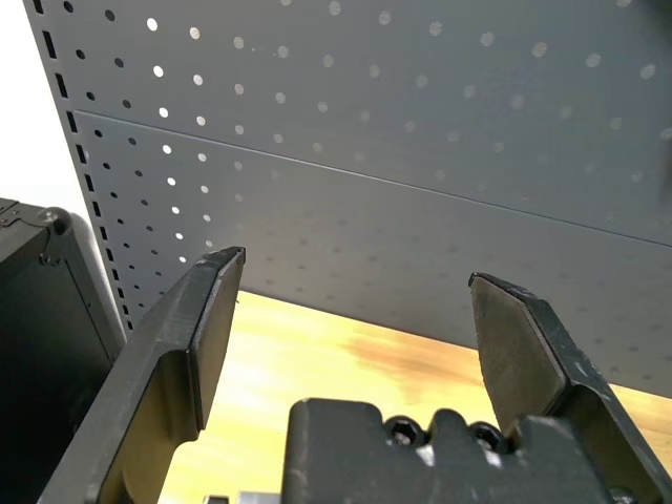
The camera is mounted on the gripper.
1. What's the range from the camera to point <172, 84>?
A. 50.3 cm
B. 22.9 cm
B
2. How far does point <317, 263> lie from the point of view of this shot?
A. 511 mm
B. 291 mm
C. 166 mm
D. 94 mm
B
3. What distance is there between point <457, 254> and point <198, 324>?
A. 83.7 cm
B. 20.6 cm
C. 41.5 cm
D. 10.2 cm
B
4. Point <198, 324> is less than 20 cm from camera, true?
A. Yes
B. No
A
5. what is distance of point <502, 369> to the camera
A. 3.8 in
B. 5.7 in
A
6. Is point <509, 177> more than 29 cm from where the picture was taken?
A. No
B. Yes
A
